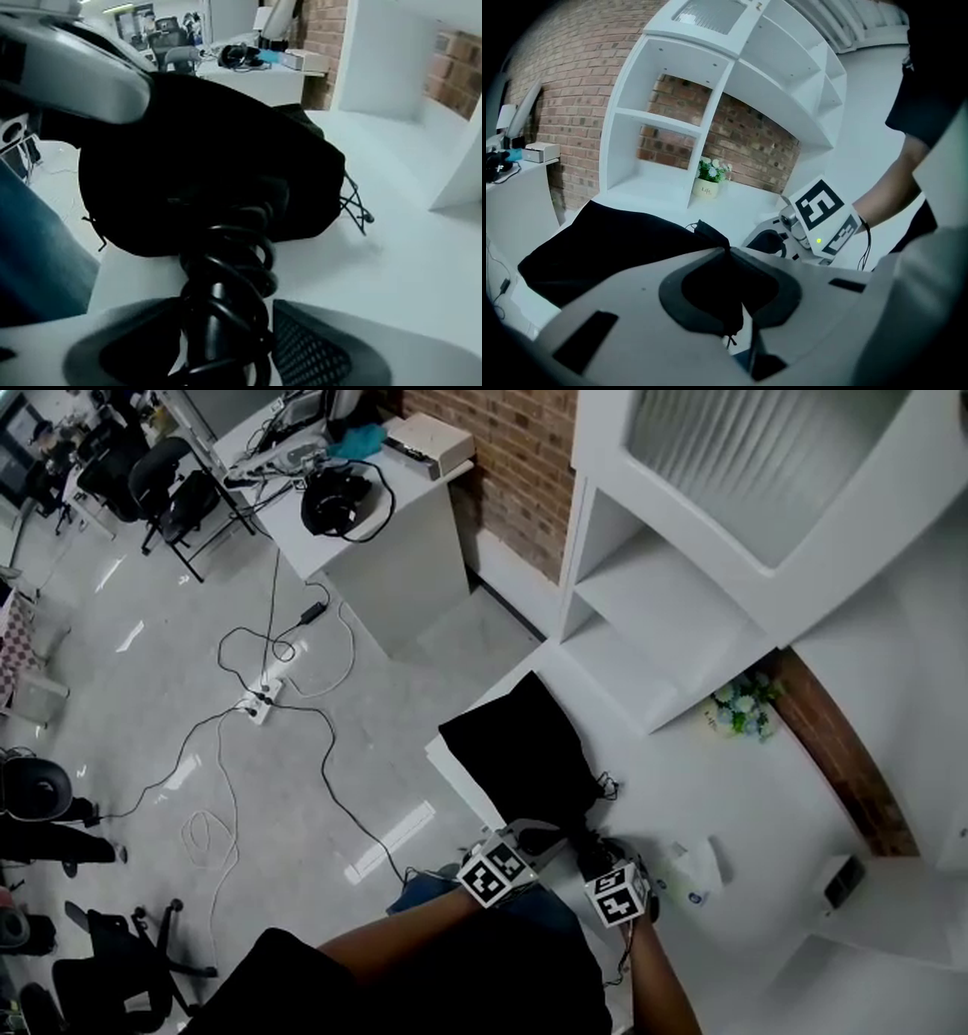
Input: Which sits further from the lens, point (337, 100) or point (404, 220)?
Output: Point (337, 100)
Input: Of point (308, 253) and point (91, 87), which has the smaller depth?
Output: Point (91, 87)
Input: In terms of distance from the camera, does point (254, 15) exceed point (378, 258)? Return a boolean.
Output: True
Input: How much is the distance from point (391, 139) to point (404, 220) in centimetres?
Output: 19.9 cm
